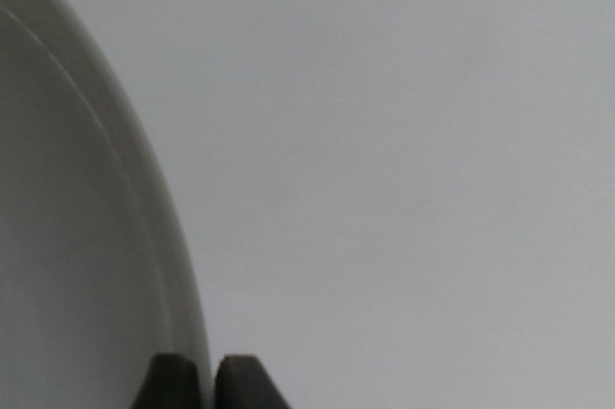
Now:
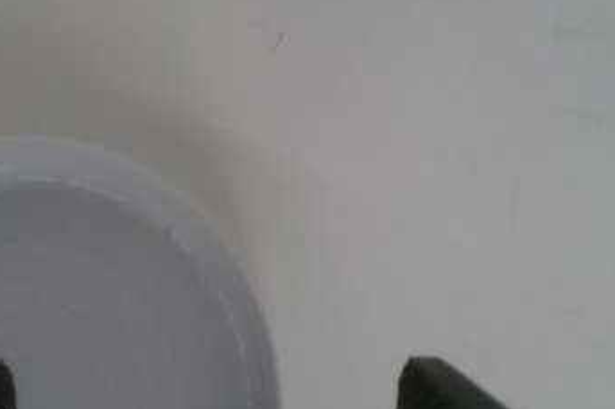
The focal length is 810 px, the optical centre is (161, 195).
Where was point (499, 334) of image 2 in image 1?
[241, 60]
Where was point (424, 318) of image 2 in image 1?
[170, 69]
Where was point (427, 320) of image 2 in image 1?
[173, 70]
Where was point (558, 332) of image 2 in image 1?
[296, 38]
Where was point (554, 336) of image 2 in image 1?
[293, 42]
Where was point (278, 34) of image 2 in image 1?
out of view
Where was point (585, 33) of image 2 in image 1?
out of view
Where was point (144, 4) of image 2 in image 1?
out of view
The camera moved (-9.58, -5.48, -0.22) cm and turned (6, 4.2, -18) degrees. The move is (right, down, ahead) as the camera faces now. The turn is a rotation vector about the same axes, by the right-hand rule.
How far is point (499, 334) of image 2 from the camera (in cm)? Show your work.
Same point in image 1: (241, 60)
Lens distortion: small
With the camera's turn undone = (241, 60) rotated by (-6, -4.2, 18) degrees = (206, 167)
Disparity in x = 206 − 499 = -293 px
Pixels from centre = 206 − 161 = 45 px
Depth = (focal length × move right − pixels from centre × move ahead) ÷ disparity = (810 × (-9.58) − 45 × (-0.22)) ÷ (-293) = (-7759.8 − (-9.9)) ÷ (-293) = -7749.9 ÷ (-293) = 26.5 cm
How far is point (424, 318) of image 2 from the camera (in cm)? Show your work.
Same point in image 1: (170, 69)
Lens distortion: small
With the camera's turn undone = (170, 69) rotated by (-6, -4.2, 18) degrees = (137, 153)
Disparity in x = 137 − 424 = -287 px
Pixels from centre = 137 − 161 = -24 px
Depth = (focal length × move right − pixels from centre × move ahead) ÷ disparity = (810 × (-9.58) − (-24) × (-0.22)) ÷ (-287) = (-7759.8 − 5.28) ÷ (-287) = -7765.08 ÷ (-287) = 27.1 cm
